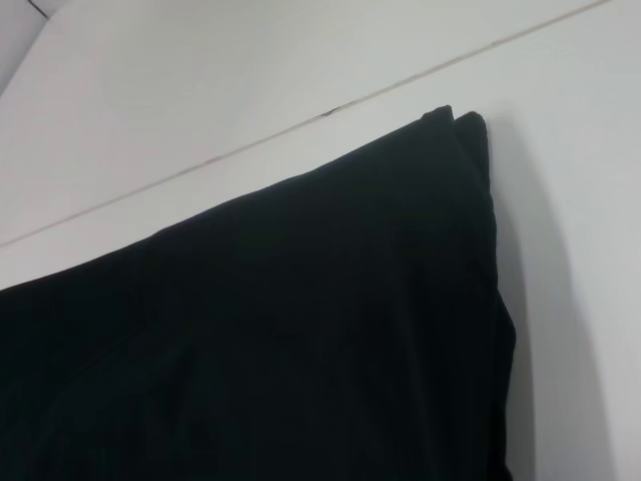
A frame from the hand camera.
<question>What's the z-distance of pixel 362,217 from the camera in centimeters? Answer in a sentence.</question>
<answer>The depth of pixel 362,217 is 32.2 cm.</answer>
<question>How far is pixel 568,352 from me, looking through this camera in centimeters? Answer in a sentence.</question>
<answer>The distance between the camera and pixel 568,352 comes out to 23.1 cm.</answer>
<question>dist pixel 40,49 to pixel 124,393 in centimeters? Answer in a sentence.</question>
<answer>The Euclidean distance from pixel 40,49 to pixel 124,393 measures 87.7 cm.</answer>
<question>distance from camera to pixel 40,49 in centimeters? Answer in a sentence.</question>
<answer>The distance between the camera and pixel 40,49 comes out to 103.5 cm.</answer>
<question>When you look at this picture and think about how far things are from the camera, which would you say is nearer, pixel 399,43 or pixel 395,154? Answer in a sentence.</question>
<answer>Of pixel 399,43 and pixel 395,154, the shallower in depth is pixel 395,154.</answer>
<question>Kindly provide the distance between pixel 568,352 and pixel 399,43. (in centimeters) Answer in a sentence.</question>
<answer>The vector from pixel 568,352 to pixel 399,43 has a length of 26.1 cm.</answer>
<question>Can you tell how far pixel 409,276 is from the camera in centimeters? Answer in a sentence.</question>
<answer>In this image, the depth of pixel 409,276 is roughly 27.9 cm.</answer>
